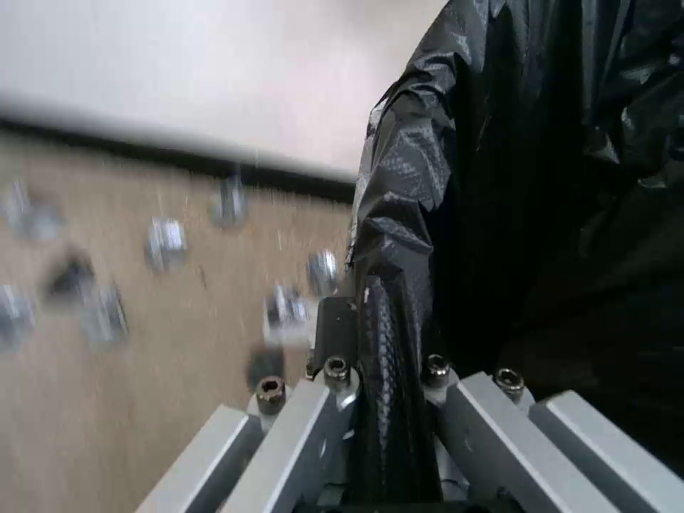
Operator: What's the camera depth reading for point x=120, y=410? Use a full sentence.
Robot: The z-distance from the camera to point x=120, y=410 is 38.0 cm.
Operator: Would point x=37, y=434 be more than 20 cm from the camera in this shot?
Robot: Yes
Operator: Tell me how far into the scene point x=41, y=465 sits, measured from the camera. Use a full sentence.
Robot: The distance between the lens and point x=41, y=465 is 33.8 cm.
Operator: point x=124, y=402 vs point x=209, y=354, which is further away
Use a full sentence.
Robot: Between point x=209, y=354 and point x=124, y=402, the one that lies farther from the camera is point x=209, y=354.
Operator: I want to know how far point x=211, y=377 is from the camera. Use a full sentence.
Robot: Point x=211, y=377 lies at roughly 42.9 cm from the camera.
